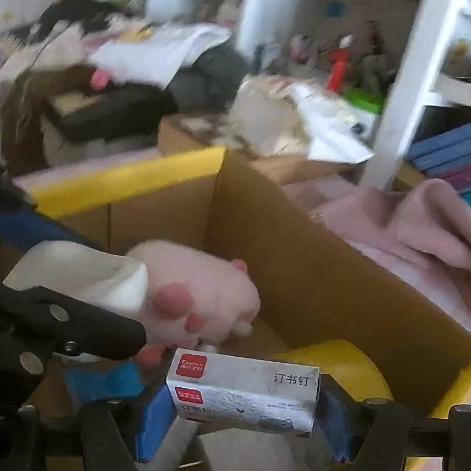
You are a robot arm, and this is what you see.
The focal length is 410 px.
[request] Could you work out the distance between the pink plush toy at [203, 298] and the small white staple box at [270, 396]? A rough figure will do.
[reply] 127 millimetres
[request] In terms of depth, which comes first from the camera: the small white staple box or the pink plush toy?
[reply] the small white staple box
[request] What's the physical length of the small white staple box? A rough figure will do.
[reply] 49 millimetres
